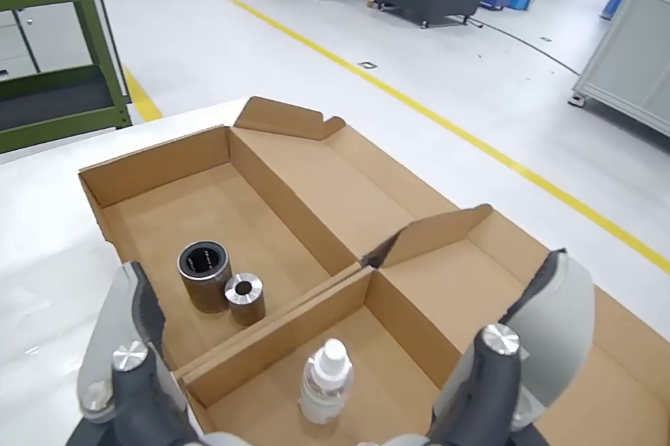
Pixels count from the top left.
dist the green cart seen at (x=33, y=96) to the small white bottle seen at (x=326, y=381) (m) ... 1.285
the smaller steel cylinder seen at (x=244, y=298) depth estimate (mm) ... 337
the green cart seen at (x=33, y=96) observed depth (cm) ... 97.5
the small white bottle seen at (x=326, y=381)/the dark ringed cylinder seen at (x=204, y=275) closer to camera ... small white bottle
